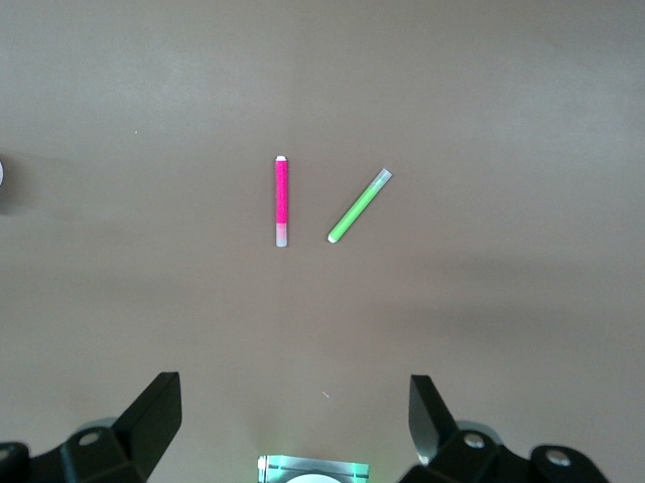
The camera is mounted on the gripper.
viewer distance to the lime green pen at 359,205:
0.567m
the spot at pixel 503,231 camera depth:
0.580m
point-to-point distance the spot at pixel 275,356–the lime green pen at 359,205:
0.284m
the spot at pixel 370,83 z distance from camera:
0.540m
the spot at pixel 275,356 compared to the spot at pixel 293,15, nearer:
The spot at pixel 293,15
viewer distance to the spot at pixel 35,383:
0.665m
